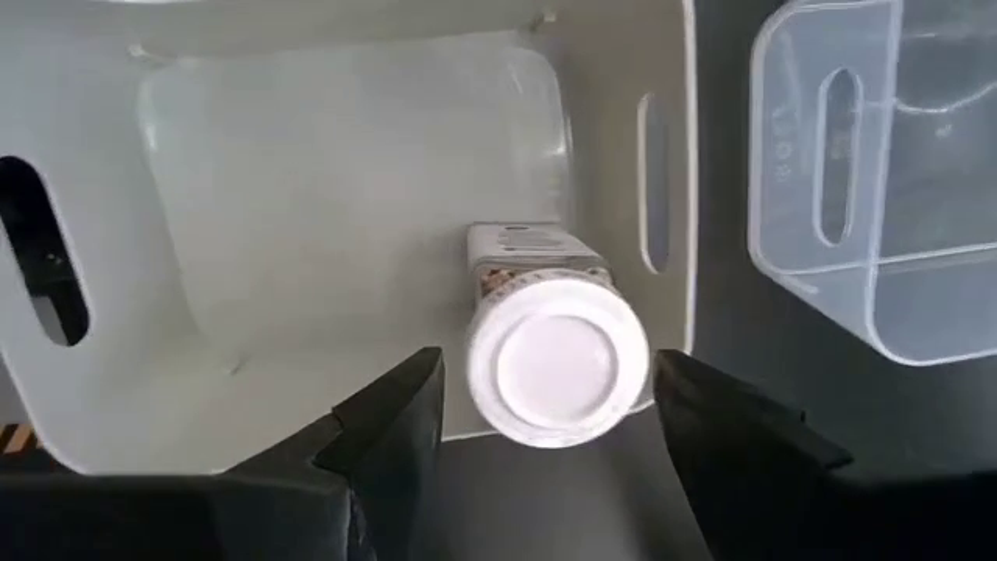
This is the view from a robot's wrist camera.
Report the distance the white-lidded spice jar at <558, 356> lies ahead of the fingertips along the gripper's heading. 6 millimetres ahead.
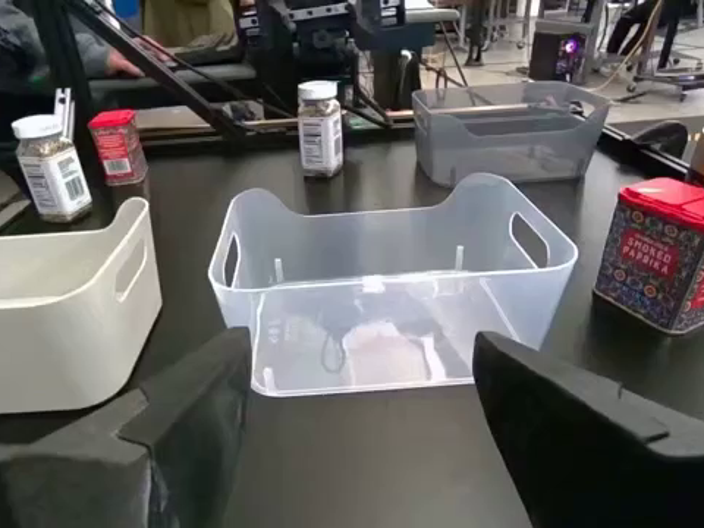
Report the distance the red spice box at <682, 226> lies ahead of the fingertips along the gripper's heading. 175 millimetres ahead.
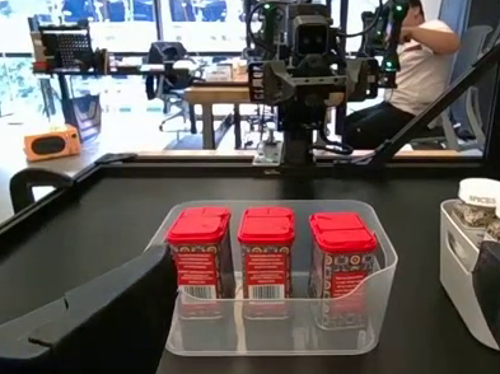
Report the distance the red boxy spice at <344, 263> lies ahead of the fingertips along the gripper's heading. 178 millimetres ahead.
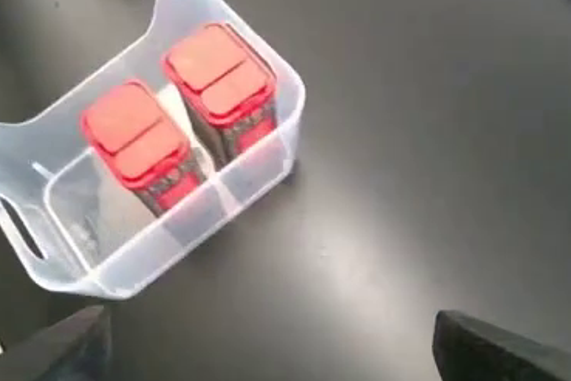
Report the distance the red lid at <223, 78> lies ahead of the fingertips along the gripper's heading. 213 millimetres ahead.
